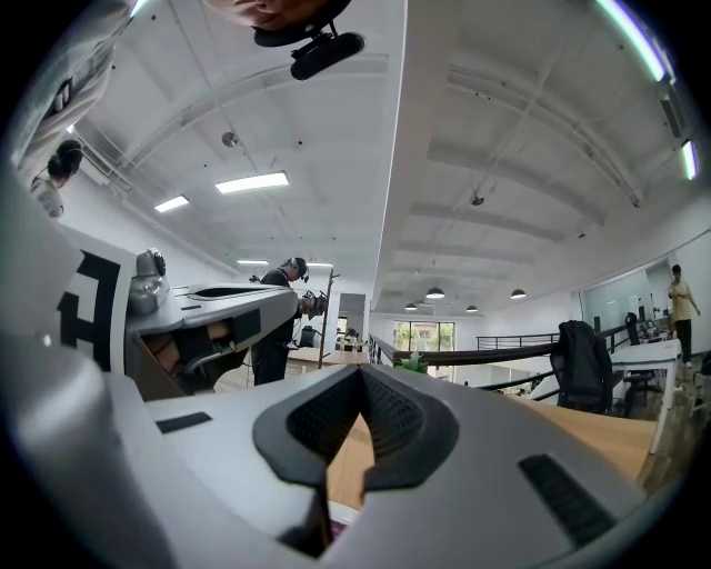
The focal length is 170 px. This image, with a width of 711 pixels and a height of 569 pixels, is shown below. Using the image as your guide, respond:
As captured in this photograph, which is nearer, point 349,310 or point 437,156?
point 437,156

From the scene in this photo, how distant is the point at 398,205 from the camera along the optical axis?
133.0cm

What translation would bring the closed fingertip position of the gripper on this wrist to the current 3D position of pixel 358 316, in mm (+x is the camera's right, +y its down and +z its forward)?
(-33, 1118, 5606)

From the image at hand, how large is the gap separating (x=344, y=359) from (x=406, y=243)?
3841 mm

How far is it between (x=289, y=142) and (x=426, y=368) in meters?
3.243

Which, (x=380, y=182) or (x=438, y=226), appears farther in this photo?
(x=438, y=226)

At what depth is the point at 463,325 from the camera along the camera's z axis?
6.126 m

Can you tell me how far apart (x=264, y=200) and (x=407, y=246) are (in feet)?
12.862

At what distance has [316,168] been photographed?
8.584 ft

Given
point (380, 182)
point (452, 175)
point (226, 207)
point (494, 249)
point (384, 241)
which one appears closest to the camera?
point (384, 241)

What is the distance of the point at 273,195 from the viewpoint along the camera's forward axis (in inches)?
126.92

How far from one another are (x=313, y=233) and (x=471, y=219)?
165.26 inches

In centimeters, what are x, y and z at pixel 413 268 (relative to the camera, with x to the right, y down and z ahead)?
(193.5, -49.5, 580.1)

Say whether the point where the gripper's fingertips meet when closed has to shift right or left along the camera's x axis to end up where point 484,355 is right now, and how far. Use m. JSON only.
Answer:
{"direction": "right", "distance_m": 0.758}

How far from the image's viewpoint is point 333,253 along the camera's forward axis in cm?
589.2

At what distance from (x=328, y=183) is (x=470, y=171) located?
2.596 meters

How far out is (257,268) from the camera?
239.25 inches

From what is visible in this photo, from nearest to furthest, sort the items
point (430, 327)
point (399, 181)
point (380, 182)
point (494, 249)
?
point (399, 181)
point (380, 182)
point (494, 249)
point (430, 327)

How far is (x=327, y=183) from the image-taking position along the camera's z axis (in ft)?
9.751

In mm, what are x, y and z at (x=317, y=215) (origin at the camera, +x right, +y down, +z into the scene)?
(-1045, -1663, 3919)

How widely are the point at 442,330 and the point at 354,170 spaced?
628.5cm

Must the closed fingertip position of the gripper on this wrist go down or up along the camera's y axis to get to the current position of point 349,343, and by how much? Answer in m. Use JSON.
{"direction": "down", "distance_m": 1.779}

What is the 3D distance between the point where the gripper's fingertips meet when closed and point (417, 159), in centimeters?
119.5

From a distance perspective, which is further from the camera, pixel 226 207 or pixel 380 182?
pixel 226 207

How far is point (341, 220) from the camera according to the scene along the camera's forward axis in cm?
410.0

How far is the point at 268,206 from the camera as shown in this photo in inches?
140.22

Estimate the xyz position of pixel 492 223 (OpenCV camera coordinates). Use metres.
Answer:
(3.189, -1.398, 3.284)
